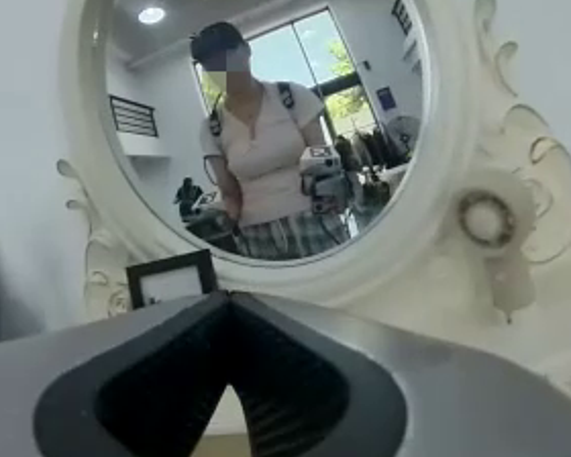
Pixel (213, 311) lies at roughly 10.1 cm from the camera.
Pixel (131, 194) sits 38.5 cm from the camera.
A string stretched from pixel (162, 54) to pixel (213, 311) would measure 43.1 cm.
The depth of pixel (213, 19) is 36.7 cm.
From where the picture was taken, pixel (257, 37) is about 36.7 cm away.
